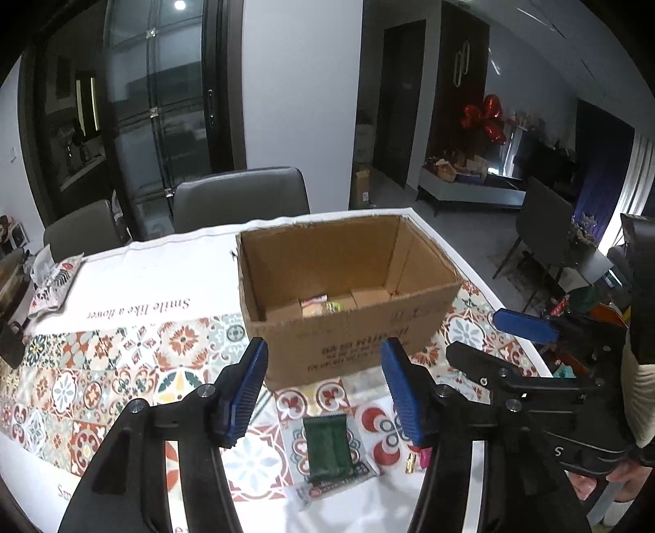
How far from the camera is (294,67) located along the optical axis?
89.8 cm

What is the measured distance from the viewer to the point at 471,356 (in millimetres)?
124

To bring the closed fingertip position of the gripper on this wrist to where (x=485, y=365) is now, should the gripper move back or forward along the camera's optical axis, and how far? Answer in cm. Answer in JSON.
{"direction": "back", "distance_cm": 2.1}

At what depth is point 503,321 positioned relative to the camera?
0.158m

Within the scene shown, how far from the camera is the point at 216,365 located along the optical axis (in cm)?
32.6

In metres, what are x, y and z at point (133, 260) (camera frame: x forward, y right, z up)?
(0.493, -0.473, 0.045)

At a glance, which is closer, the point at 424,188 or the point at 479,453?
the point at 479,453

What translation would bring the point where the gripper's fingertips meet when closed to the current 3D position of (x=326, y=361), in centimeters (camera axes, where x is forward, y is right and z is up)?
(14.2, 0.2, -5.8)

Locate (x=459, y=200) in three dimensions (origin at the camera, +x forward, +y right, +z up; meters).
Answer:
(2.179, 1.347, 0.788)

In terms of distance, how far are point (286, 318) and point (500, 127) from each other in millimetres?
2977

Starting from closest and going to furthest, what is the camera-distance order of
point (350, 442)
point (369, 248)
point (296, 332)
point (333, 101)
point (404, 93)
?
1. point (296, 332)
2. point (350, 442)
3. point (369, 248)
4. point (333, 101)
5. point (404, 93)

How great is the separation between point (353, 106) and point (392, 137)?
2006mm

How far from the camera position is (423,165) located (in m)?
2.232

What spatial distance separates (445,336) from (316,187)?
122.6cm

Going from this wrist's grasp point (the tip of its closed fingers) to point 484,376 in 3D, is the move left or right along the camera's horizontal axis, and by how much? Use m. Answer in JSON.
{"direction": "right", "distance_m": 0.085}

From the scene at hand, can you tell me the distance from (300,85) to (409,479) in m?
1.434

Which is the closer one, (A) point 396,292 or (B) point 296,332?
(B) point 296,332

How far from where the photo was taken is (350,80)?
3.292 ft

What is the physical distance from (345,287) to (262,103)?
1.106 metres

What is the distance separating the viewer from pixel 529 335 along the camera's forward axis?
0.449 feet

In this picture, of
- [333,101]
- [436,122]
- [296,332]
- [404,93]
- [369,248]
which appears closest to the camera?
[296,332]

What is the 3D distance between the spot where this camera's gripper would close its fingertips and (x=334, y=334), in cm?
10.8

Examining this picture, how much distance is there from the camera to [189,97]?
36.40 inches

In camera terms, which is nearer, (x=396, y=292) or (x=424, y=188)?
(x=396, y=292)

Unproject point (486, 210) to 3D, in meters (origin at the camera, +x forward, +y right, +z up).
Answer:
(2.518, 1.970, 0.825)

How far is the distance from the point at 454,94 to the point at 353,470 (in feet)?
9.105

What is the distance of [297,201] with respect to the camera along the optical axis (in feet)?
2.163
